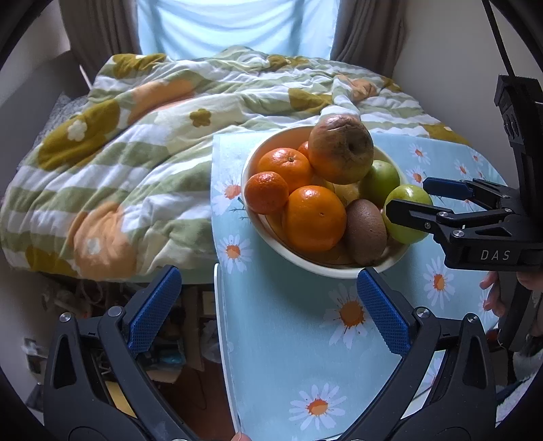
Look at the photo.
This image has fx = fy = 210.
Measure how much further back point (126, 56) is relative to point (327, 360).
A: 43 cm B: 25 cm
A
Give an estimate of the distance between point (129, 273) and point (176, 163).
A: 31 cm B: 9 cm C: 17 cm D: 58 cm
A
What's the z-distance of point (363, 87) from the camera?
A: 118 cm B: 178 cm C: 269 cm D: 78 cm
D
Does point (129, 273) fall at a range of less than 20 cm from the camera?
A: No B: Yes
A
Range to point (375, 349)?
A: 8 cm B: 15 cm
B
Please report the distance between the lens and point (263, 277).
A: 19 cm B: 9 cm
A
